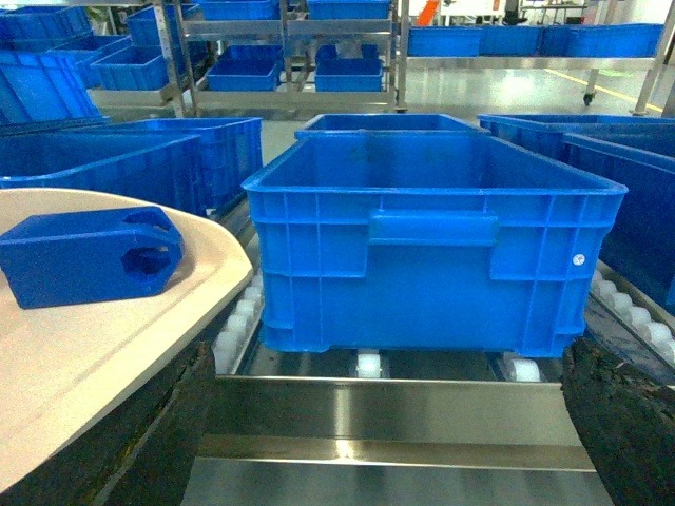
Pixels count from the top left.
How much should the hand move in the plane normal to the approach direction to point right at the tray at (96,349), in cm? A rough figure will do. left by 14cm and down by 8cm
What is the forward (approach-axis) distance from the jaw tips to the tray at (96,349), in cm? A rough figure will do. about 9cm
